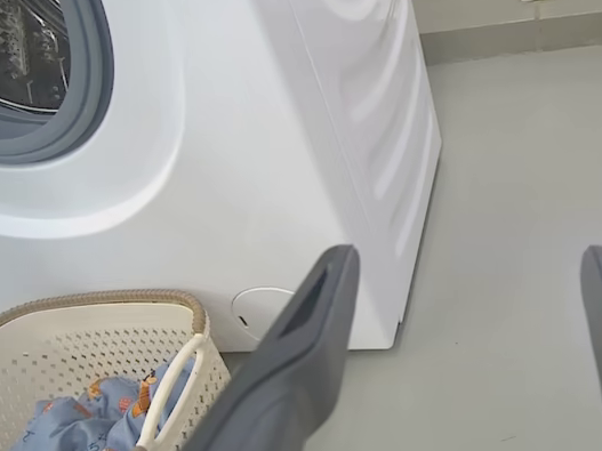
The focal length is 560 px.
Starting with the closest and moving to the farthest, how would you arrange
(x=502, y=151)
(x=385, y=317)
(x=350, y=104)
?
1. (x=350, y=104)
2. (x=385, y=317)
3. (x=502, y=151)

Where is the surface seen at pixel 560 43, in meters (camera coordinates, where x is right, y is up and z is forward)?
(0.509, 0.362, 1.029)

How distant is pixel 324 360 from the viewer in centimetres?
8.6

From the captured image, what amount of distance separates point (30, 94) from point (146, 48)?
239 millimetres

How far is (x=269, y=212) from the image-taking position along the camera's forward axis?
1.703ft

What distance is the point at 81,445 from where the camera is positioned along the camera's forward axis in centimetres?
59.9

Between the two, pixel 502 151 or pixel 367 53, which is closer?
pixel 367 53

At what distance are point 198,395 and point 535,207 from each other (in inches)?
18.26

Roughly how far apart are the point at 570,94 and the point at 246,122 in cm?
69.3

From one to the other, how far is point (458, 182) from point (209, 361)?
17.24 inches

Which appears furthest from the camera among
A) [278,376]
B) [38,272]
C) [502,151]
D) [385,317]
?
[502,151]

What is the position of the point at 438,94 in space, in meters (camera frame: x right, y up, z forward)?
(0.256, 0.250, 1.046)

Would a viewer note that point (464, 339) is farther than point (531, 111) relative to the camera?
No

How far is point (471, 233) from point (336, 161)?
30.9 cm

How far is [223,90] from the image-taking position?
0.444 metres

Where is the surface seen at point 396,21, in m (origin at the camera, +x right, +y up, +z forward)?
(0.114, 0.251, 0.674)

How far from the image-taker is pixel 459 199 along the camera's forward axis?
31.29 inches

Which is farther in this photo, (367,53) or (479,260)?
(479,260)

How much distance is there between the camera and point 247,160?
0.484 metres

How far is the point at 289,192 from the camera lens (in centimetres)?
49.5

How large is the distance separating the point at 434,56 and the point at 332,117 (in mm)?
735

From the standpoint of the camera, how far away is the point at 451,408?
55.8cm

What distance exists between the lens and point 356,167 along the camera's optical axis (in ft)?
1.782
